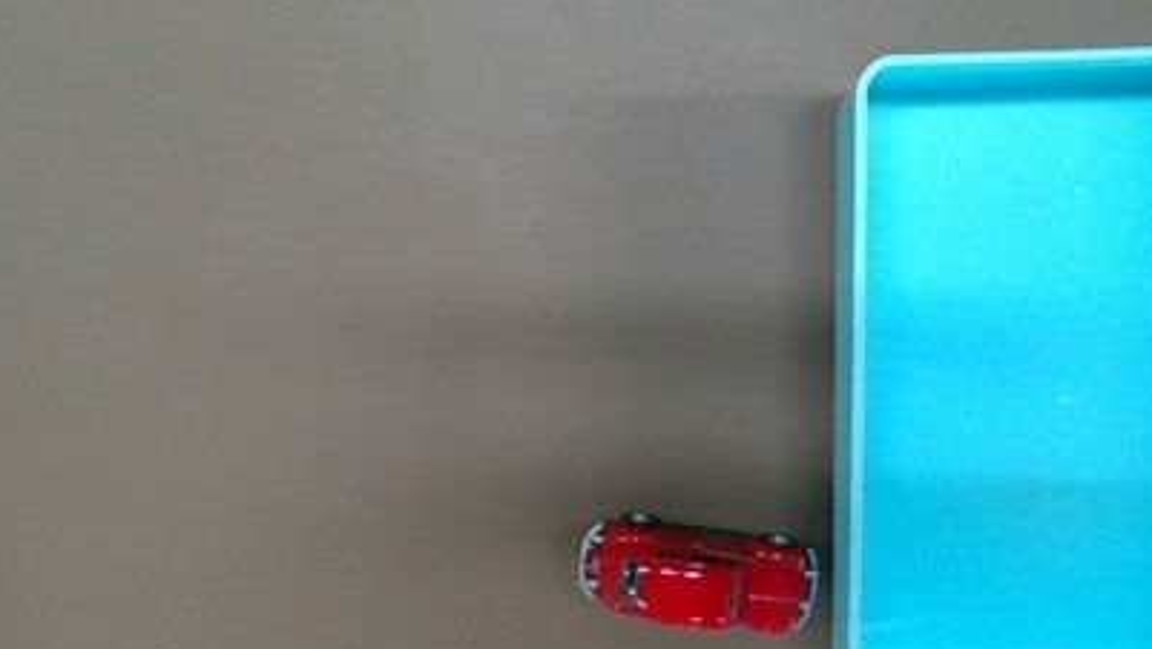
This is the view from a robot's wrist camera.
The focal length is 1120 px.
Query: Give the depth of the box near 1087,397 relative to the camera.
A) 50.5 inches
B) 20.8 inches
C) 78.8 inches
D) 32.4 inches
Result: B) 20.8 inches
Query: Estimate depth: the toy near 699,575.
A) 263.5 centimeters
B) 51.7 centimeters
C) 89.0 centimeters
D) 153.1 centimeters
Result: B) 51.7 centimeters
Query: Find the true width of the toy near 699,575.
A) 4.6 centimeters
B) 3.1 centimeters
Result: A) 4.6 centimeters
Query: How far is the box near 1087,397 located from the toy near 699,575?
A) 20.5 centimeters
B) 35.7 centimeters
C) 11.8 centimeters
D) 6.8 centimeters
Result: A) 20.5 centimeters
